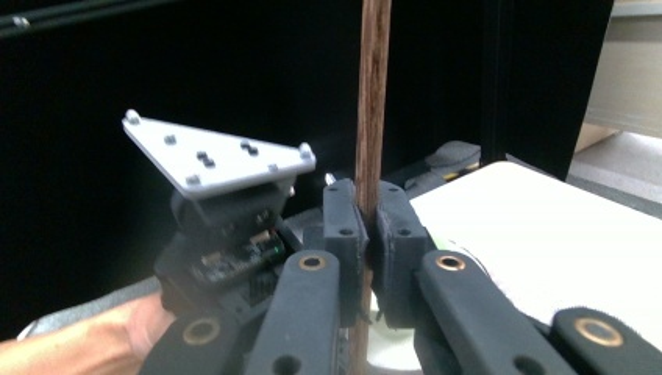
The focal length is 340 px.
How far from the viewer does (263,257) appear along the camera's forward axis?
0.172 meters

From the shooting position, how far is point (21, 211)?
1034 mm

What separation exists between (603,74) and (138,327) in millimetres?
1755

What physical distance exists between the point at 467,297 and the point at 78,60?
119.3 cm

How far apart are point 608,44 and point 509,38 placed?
0.384m

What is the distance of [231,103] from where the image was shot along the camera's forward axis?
1.173m

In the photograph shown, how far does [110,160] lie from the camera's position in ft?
3.528

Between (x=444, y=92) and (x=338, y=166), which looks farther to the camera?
(x=444, y=92)

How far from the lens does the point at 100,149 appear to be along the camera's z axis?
105.2 centimetres

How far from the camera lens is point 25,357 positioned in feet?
0.746

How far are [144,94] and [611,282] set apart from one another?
3.840 ft

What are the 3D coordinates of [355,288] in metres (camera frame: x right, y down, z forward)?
(0.006, 0.023, 0.077)

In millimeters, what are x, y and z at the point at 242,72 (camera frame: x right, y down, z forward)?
(-296, -385, 1146)

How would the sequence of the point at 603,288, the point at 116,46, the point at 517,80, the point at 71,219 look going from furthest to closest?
1. the point at 517,80
2. the point at 71,219
3. the point at 116,46
4. the point at 603,288

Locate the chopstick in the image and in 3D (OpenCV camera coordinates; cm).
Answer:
(372,94), at (1.0, -2.3, 8.3)

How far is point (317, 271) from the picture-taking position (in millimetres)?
67

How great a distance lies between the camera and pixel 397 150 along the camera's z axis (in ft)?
5.373

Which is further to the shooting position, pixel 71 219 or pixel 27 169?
pixel 71 219
